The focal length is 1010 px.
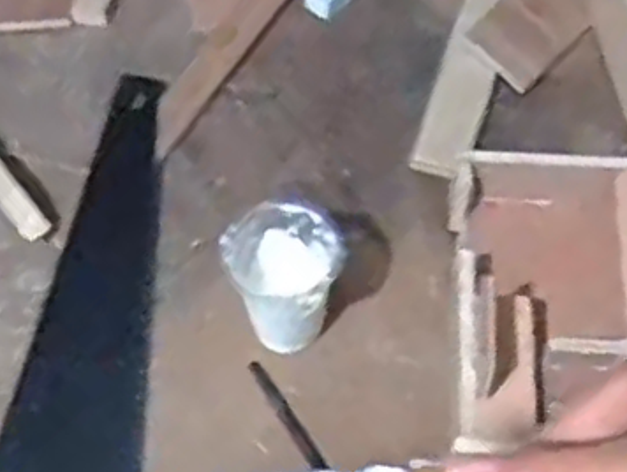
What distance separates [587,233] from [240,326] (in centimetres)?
23.0

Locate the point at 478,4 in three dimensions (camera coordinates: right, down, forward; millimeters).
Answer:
(129, -181, 806)

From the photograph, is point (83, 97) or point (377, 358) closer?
point (377, 358)

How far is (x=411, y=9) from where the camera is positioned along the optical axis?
0.843 meters

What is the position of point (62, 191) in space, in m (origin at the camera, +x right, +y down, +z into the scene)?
(-0.184, -0.033, 0.740)

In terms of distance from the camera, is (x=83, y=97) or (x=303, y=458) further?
(x=83, y=97)

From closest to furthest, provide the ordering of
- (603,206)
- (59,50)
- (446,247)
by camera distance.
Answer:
(603,206) → (446,247) → (59,50)

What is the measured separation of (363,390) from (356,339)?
0.132 ft

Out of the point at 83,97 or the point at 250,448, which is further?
the point at 83,97

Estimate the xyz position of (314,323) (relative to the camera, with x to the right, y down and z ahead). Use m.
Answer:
(0.000, 0.054, 0.630)

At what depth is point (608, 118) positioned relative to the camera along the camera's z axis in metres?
0.766

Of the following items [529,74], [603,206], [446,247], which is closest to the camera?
[603,206]

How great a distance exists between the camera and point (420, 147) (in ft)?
2.460

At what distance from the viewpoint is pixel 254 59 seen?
0.842 metres

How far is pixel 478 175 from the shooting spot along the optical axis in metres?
0.654

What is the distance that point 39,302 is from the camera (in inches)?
27.12

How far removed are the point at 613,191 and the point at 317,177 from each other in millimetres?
211

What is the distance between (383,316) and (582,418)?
1.357ft

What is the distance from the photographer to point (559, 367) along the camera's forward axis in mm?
577

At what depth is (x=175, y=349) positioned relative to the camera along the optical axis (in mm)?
662

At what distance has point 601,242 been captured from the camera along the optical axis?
0.621 m

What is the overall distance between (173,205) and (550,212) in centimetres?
26.6

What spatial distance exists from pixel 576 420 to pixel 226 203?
0.485 m
